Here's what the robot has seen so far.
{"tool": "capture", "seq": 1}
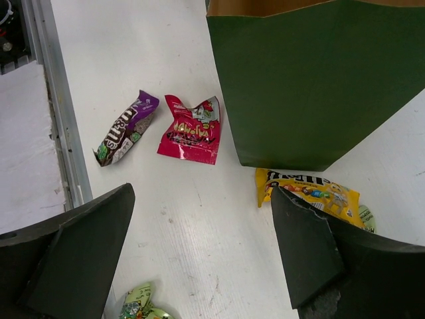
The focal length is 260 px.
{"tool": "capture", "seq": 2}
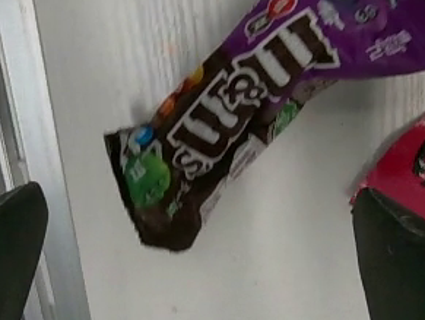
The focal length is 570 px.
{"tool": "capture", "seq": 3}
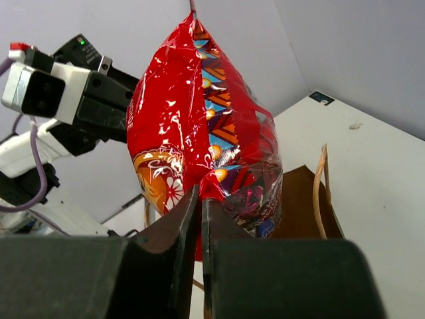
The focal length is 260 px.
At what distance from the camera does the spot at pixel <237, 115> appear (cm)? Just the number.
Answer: 15.8
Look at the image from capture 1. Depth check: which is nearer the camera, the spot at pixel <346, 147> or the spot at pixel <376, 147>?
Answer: spot at pixel <346, 147>
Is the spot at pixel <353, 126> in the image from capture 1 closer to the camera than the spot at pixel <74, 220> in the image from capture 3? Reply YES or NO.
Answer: YES.
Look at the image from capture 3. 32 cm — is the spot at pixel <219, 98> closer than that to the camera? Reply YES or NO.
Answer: YES.
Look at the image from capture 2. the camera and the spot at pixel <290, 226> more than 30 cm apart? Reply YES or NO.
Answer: NO.
